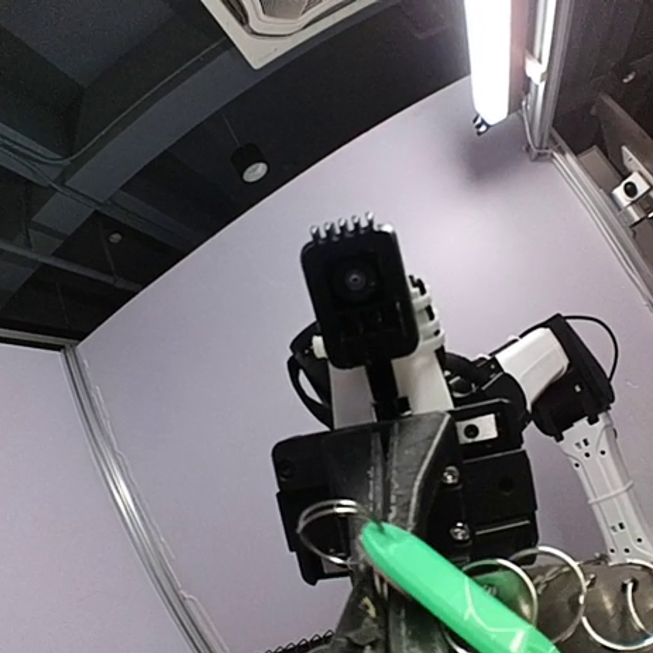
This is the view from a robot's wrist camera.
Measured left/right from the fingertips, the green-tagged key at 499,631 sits 0.7 in right.
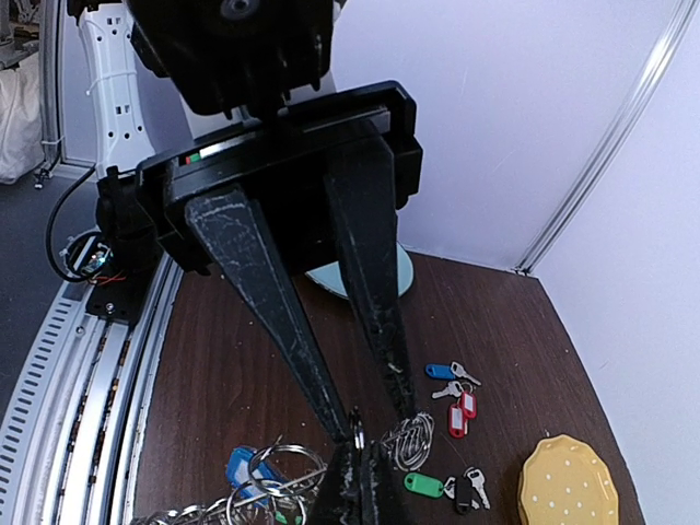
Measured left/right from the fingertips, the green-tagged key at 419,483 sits 2.7 in right.
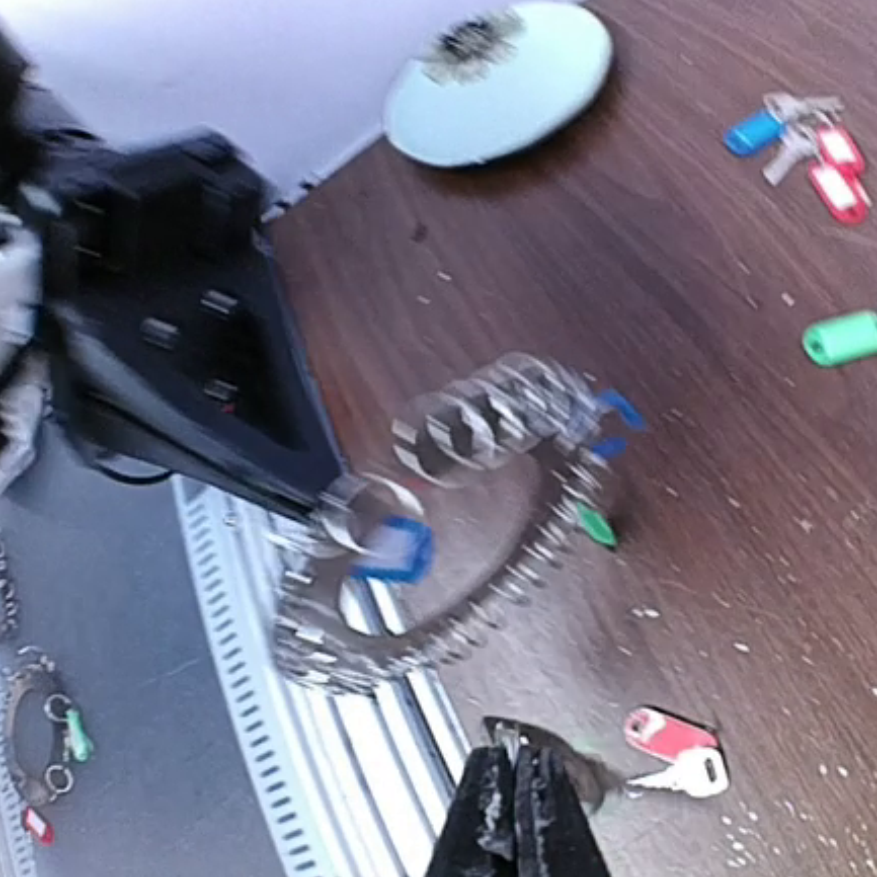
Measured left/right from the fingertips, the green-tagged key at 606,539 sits 2.1 in right.
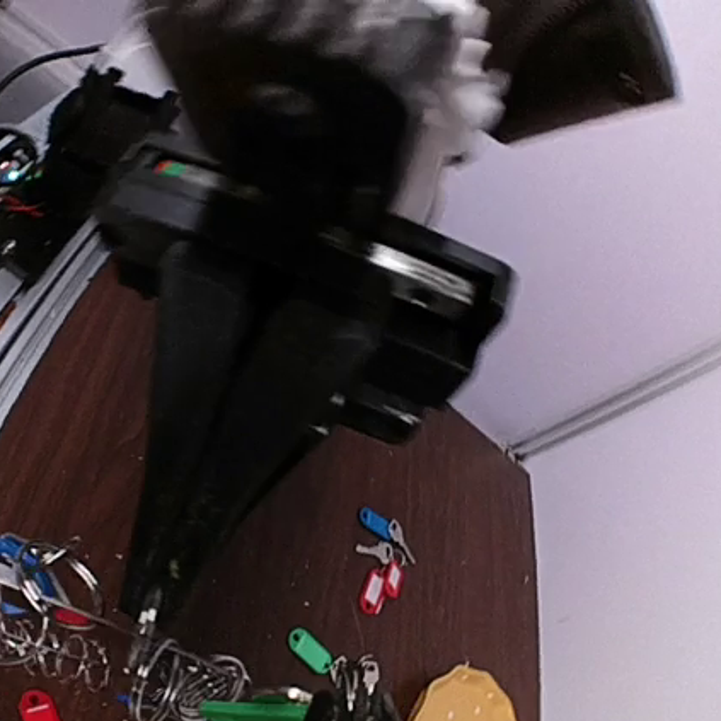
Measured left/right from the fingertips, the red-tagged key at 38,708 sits 7.4 in left.
